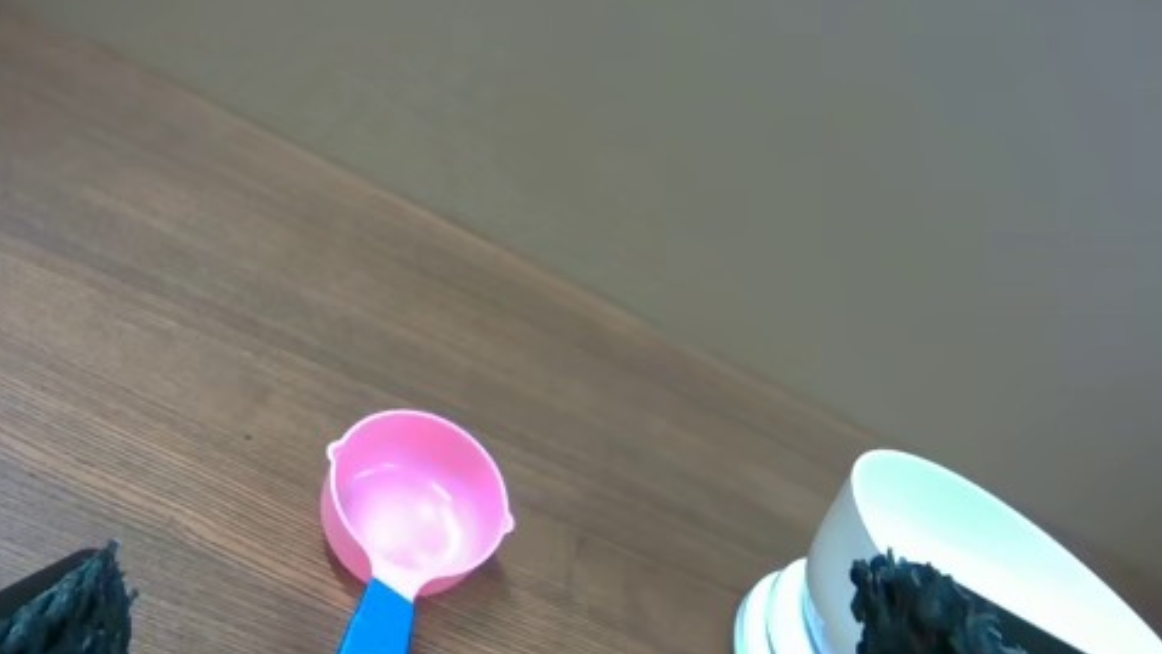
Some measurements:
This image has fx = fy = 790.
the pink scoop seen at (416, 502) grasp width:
0.07 meters.
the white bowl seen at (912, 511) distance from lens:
0.39 meters.
